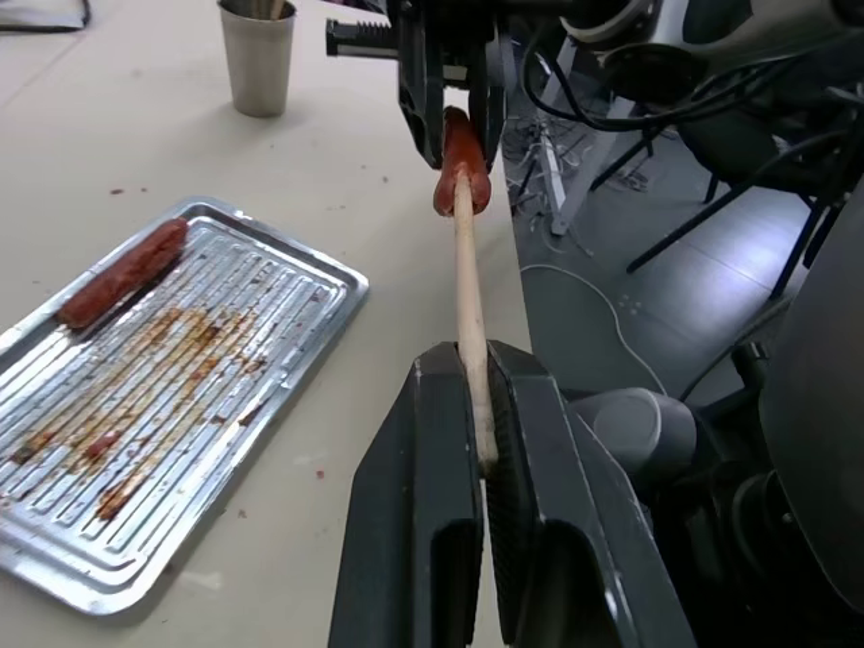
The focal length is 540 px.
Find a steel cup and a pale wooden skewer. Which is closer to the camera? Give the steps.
Steel cup: pixel (258, 54), depth ≈ 40.9 cm
Pale wooden skewer: pixel (466, 299), depth ≈ 10.9 cm
Comparison: 10.9 < 40.9
Answer: pale wooden skewer
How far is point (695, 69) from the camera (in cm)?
31.7
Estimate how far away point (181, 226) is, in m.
0.327
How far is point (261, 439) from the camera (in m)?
0.261
